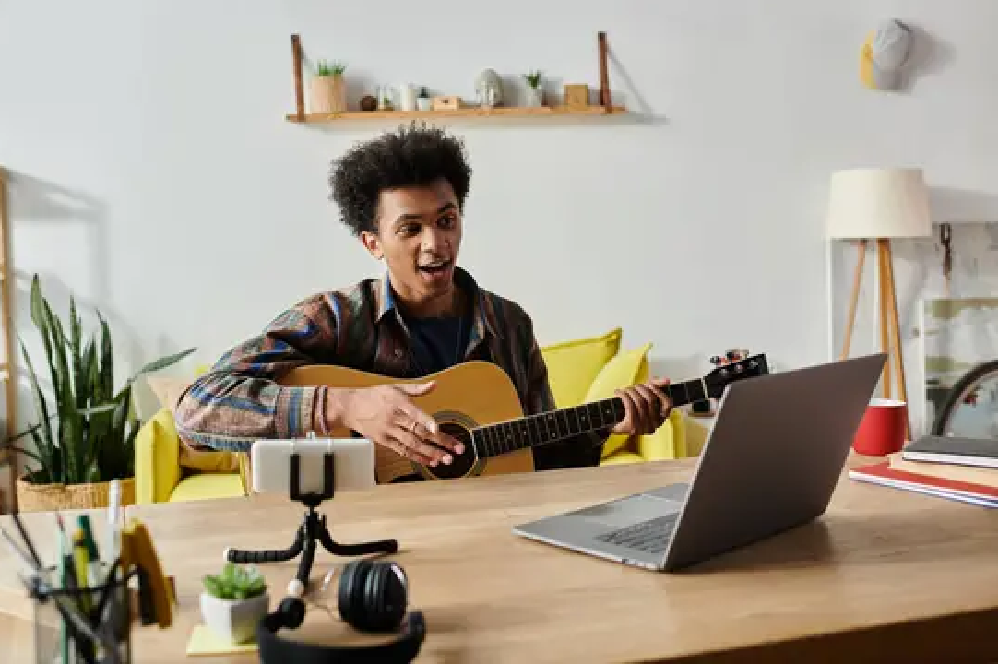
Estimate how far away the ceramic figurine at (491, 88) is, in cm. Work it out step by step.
Opposite edges: (489, 68), (489, 108)
Actual size parallel to the image plane ≈ 14.4 cm
Size in pixels = 108 − 68 = 40 px
Focal length ≈ 1020 px
Depth = focal length × actual size ÷ size in pixels = 1020 × 14.4 ÷ 40 = 367.2 cm
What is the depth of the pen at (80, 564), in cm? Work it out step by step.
Opposite edges: (77, 531), (86, 600)
Actual size parallel to the image plane ≈ 5.4 cm
Size in pixels = √((86 − 77)² + (600 − 531)²) = 70 px
Depth = focal length × actual size ÷ size in pixels = 1020 × 5.4 ÷ 70 = 78.7 cm
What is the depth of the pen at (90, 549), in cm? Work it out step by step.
Opposite edges: (81, 514), (96, 584)
Actual size parallel to the image plane ≈ 5.5 cm
Size in pixels = √((96 − 81)² + (584 − 514)²) = 72 px
Depth = focal length × actual size ÷ size in pixels = 1020 × 5.5 ÷ 72 = 77.9 cm
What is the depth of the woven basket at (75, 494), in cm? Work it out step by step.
Opposite edges: (16, 495), (135, 493)
Actual size parallel to the image plane ≈ 38.1 cm
Size in pixels = √((135 − 16)² + (495 − 493)²) = 119 px
Depth = focal length × actual size ÷ size in pixels = 1020 × 38.1 ÷ 119 = 326.6 cm
